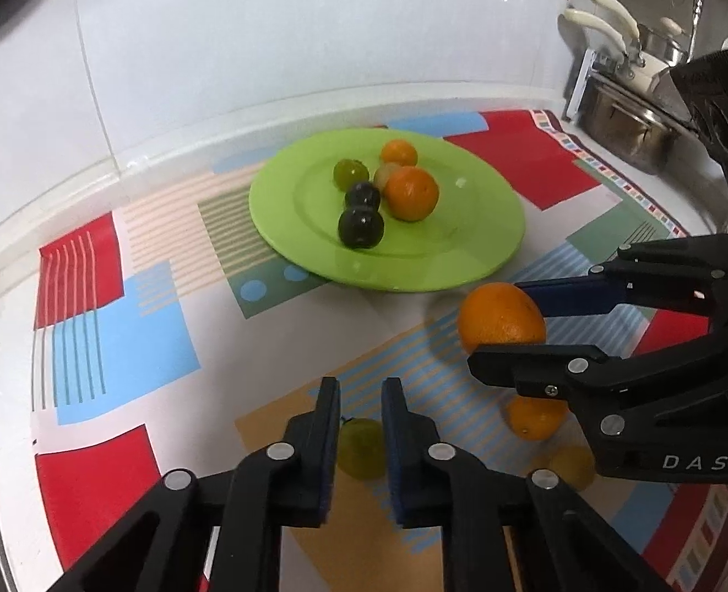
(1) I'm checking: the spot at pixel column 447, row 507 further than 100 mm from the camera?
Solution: no
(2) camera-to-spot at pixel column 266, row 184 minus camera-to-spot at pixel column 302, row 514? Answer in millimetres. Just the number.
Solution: 184
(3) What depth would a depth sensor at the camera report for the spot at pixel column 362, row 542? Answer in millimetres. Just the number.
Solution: 120
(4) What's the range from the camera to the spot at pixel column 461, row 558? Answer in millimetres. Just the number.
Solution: 46
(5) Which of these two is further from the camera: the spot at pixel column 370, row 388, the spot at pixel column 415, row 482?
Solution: spot at pixel column 370, row 388
